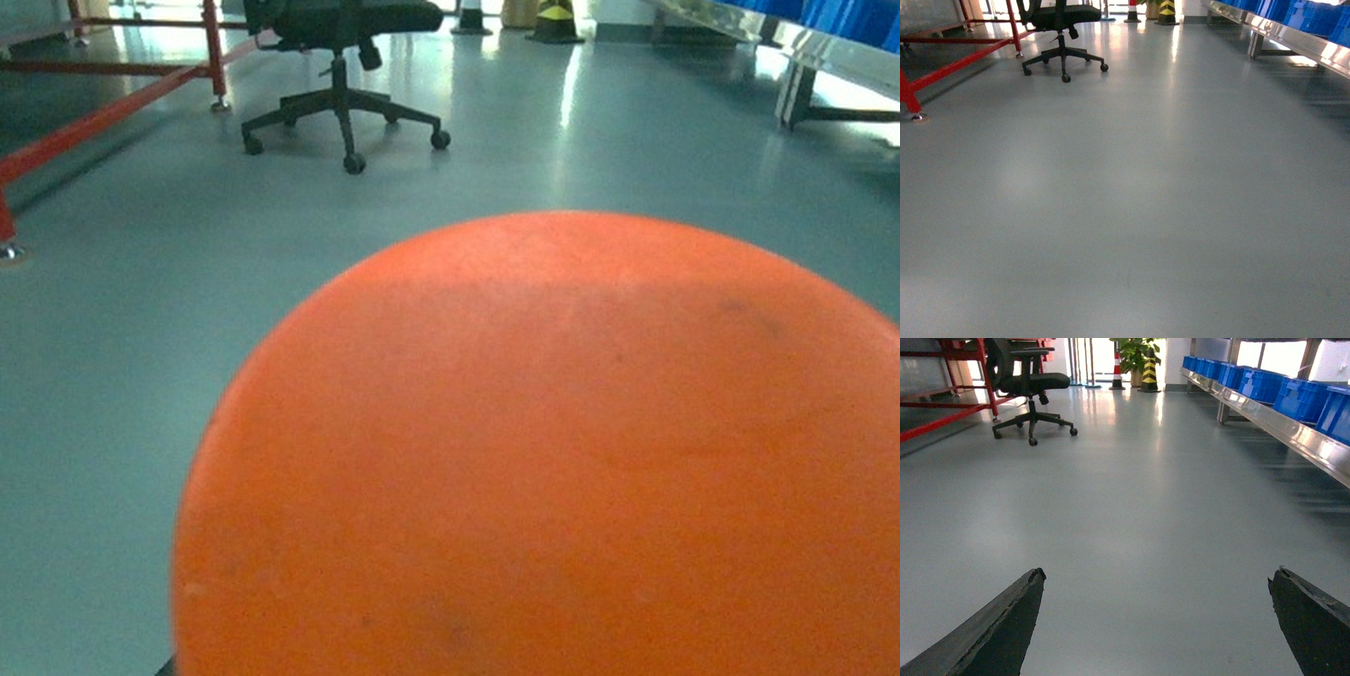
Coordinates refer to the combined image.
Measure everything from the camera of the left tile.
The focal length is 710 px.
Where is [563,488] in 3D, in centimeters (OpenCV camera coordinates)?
(1.1, 1.5, 7.1)

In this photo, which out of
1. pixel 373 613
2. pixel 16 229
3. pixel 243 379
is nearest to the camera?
pixel 373 613

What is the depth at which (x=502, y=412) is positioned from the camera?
0.077m

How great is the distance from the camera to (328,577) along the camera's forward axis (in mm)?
66

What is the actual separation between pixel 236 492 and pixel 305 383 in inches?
0.58

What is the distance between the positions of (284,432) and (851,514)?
0.059 meters

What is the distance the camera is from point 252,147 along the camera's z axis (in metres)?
2.162

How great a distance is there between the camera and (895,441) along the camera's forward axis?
0.254 ft

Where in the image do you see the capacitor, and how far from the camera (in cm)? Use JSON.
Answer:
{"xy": [608, 502], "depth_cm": 7.0}

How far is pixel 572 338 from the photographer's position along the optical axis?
8.5cm

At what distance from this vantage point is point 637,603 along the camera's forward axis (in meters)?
0.064

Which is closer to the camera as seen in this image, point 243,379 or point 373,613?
point 373,613

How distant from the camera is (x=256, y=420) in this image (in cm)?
7.9

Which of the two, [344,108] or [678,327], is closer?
[678,327]

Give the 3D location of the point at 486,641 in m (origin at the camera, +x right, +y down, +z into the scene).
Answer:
(0.003, 0.027, 0.062)

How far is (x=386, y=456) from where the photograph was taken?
7.4cm
